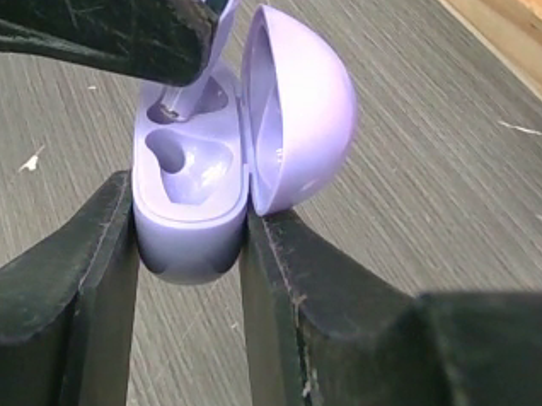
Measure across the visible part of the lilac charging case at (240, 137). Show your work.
Actual size: about 5.2 cm
Edge pixels: (201, 282), (275, 9)
Size in pixels = sqrt((275 - 201)^2 + (282 - 9)^2) = 283 px
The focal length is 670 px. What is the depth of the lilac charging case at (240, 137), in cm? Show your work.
Depth = focal length * actual size / size in pixels = 670 * 5.2 / 283 = 12.3 cm
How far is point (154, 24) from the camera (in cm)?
10.5
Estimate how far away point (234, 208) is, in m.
0.113
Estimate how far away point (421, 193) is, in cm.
36.4
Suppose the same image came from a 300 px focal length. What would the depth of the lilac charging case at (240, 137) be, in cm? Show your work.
Depth = focal length * actual size / size in pixels = 300 * 5.2 / 283 = 5.5 cm
